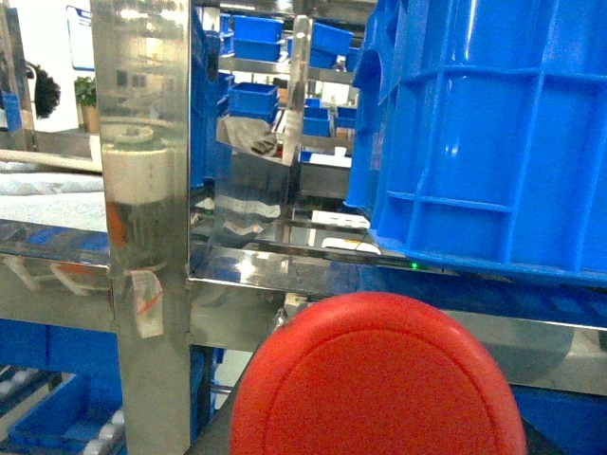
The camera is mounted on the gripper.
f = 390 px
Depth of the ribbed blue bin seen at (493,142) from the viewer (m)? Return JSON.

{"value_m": 0.144}

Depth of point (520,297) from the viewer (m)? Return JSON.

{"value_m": 0.190}

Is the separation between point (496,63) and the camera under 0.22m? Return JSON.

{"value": true}

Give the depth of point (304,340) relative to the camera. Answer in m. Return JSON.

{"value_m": 0.063}

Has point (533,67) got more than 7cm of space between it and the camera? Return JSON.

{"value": true}

